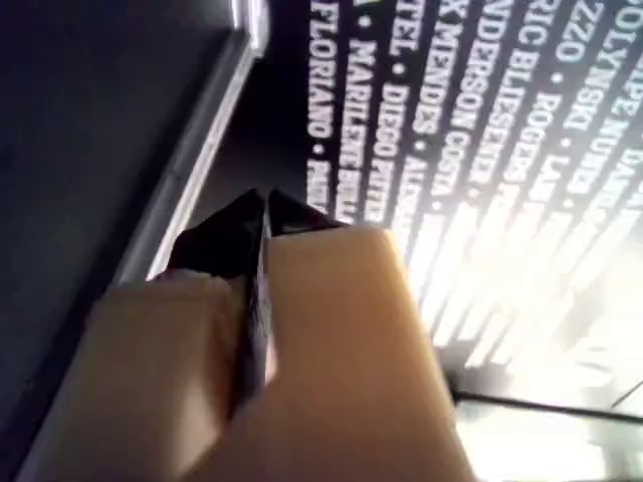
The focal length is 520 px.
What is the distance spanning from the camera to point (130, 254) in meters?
0.387
